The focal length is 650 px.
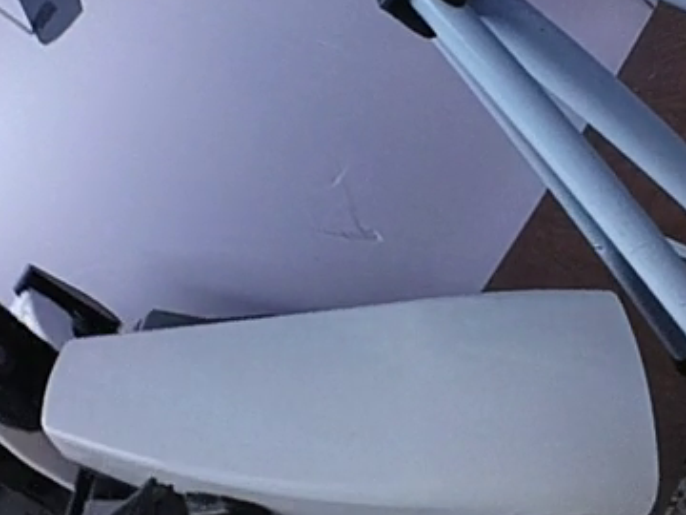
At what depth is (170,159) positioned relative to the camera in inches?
29.39

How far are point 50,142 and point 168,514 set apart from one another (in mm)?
722

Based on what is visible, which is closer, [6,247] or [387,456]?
[387,456]

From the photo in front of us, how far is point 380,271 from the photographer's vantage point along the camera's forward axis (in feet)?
2.61

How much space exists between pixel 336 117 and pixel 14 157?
402mm

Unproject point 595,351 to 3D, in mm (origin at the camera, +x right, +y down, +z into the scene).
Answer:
(78, 31, 191)

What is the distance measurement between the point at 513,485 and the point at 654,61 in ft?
2.18

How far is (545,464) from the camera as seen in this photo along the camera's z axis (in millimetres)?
174

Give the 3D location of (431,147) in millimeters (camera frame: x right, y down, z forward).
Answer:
(109, -135, 786)

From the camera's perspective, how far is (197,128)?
0.75 m

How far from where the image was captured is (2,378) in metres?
0.22

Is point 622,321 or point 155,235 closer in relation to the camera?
point 622,321

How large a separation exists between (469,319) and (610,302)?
1.88 inches

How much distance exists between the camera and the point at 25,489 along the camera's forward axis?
300 mm

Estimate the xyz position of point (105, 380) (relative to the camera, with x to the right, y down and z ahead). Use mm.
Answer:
(-81, 43, 211)

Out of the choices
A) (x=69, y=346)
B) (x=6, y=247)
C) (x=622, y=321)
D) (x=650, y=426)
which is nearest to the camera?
(x=650, y=426)

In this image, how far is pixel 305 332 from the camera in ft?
0.71

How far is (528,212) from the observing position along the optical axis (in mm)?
811

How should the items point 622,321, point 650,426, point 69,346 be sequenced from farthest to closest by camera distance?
point 69,346, point 622,321, point 650,426

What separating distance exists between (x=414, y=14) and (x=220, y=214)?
0.61m

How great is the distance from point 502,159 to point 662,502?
1.757 ft

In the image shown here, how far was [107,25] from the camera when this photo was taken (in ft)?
2.34

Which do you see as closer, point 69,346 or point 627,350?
point 627,350
